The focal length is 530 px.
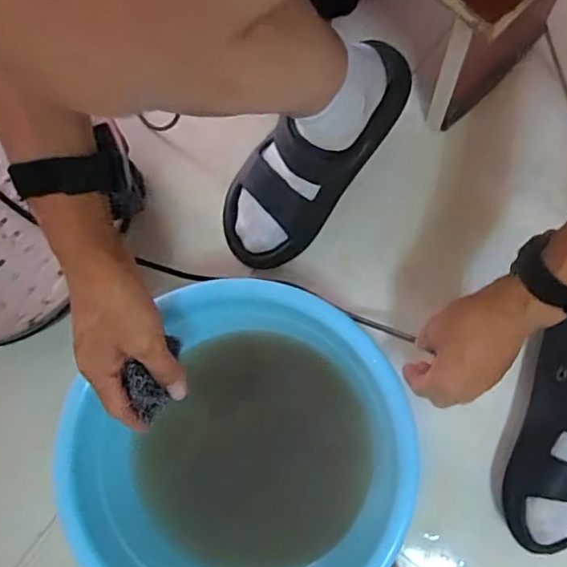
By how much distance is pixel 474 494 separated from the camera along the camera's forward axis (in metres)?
0.602

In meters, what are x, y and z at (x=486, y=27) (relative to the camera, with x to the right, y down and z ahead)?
(0.165, -0.204, 0.445)

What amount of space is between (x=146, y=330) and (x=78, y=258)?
0.064 metres

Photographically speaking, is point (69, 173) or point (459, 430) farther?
point (459, 430)

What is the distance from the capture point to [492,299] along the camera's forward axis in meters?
0.409

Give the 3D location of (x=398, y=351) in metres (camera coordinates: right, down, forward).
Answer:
(0.128, 0.076, 0.574)

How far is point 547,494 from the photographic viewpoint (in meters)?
0.517

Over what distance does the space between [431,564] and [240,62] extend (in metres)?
0.560

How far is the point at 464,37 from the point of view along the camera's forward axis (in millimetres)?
504

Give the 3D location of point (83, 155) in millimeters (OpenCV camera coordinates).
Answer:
(-129, -81, 369)

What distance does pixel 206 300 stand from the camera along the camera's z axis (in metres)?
0.525

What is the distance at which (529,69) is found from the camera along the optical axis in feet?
2.236

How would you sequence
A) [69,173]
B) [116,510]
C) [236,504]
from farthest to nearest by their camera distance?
1. [236,504]
2. [116,510]
3. [69,173]

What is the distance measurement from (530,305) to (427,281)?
25.3 cm

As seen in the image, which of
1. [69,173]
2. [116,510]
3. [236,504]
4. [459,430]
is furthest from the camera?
[459,430]

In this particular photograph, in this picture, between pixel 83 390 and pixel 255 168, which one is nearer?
pixel 83 390

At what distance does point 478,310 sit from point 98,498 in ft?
1.263

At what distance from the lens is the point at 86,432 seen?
1.666ft

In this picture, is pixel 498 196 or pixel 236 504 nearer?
pixel 236 504

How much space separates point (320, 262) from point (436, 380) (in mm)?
229

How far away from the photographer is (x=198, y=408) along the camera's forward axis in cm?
61.7

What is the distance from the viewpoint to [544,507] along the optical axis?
515mm

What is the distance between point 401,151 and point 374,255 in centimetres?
13.0
